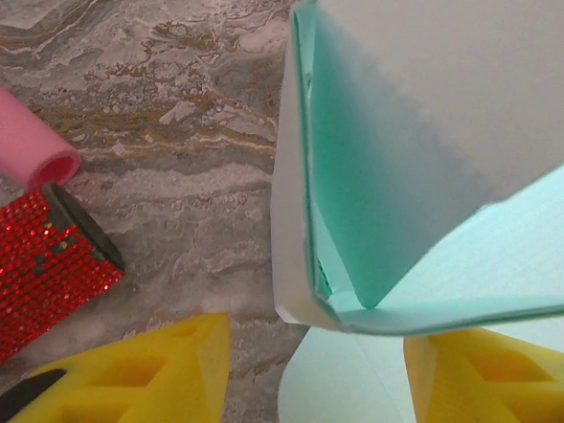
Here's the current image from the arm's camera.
Input: Starting from the current fingertip position, how should the arm move in the gripper frame to reach the red glitter cylinder near (60, 260)?
Output: 7.2 centimeters to the left, 1.0 centimeters up and 1.7 centimeters forward
Input: Which side would I find the pink tube near (36, 159) on relative to my fingers, left or right?
Output: Left
Input: 2 centimeters forward along the gripper axis — would that still leave it short of the pink tube near (36, 159)? (Y/N)
Output: Y
